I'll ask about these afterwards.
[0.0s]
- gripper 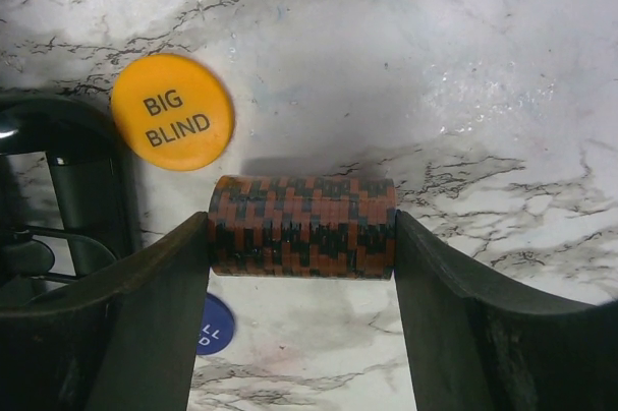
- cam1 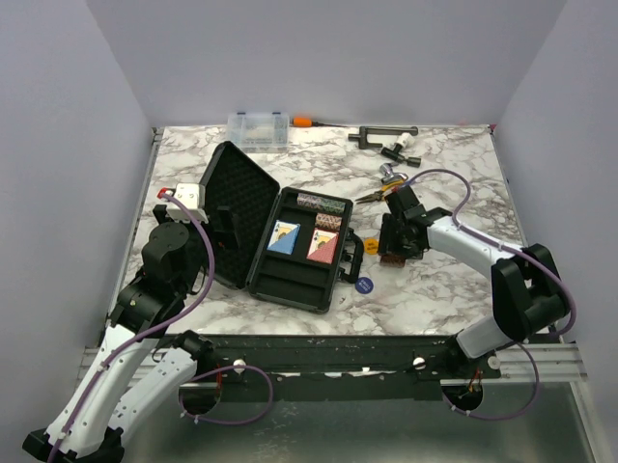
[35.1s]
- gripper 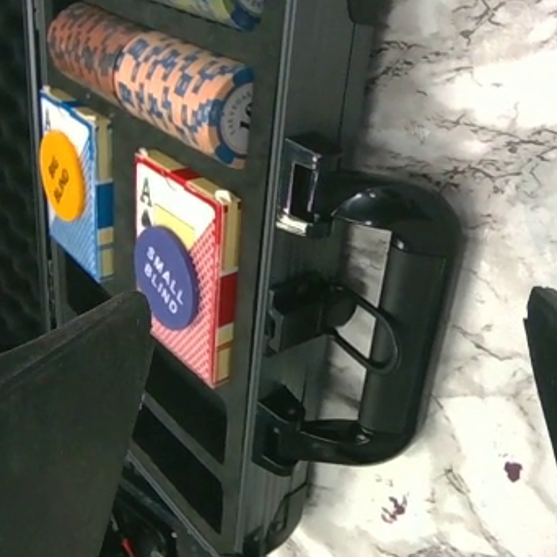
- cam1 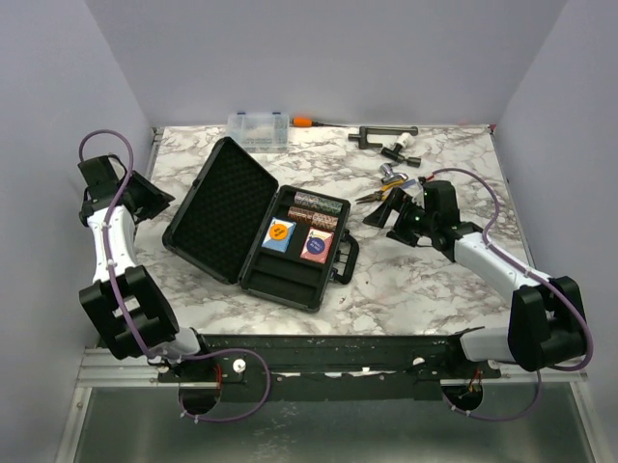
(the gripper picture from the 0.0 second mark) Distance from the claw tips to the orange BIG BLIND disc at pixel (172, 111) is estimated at 6.9 cm.
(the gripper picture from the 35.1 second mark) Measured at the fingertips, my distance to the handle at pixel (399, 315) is 10.5 cm.
